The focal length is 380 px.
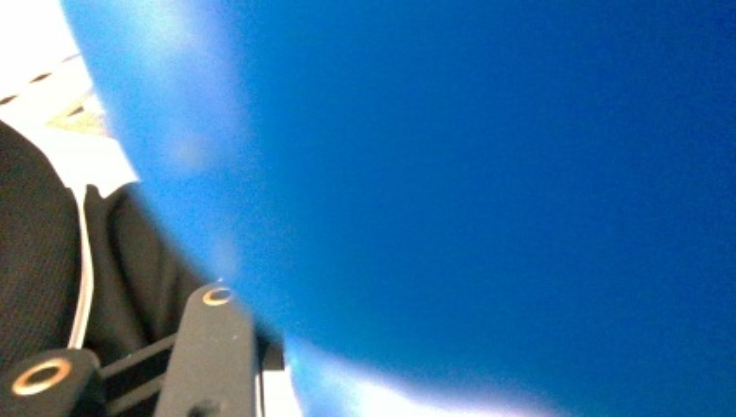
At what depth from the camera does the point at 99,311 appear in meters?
0.278

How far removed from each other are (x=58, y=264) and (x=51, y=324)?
0.043m

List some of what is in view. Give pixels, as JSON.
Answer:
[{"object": "blue bottle", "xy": [452, 174]}]

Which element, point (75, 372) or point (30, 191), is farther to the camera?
point (30, 191)

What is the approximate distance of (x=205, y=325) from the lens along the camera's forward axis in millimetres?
71

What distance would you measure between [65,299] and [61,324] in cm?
1.7

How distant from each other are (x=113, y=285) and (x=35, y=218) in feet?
0.248

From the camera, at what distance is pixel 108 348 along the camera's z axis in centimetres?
27.1

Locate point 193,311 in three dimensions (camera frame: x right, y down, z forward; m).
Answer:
(-0.035, 0.021, 0.075)

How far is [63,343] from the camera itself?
25.7 cm

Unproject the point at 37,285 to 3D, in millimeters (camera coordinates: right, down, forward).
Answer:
(-228, 54, 258)

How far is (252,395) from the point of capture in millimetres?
56

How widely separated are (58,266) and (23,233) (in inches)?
1.29

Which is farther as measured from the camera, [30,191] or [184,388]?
[30,191]

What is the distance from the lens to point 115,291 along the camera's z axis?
0.286 meters

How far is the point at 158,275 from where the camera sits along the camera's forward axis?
1.013 ft

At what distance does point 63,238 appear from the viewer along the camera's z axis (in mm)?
287
